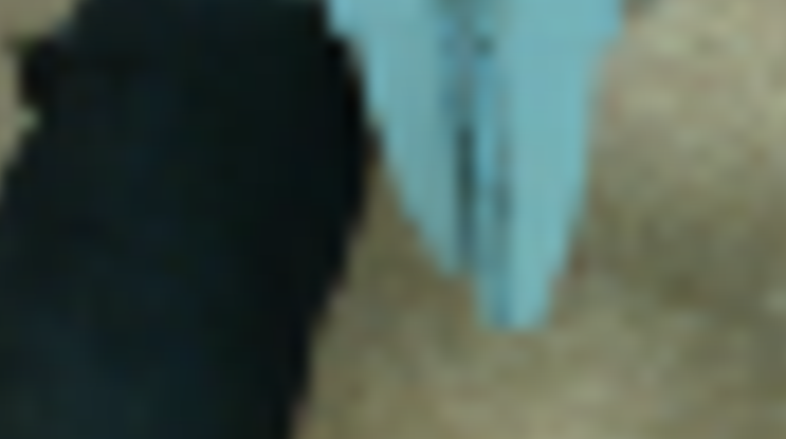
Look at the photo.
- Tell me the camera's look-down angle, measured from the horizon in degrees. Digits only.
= 49
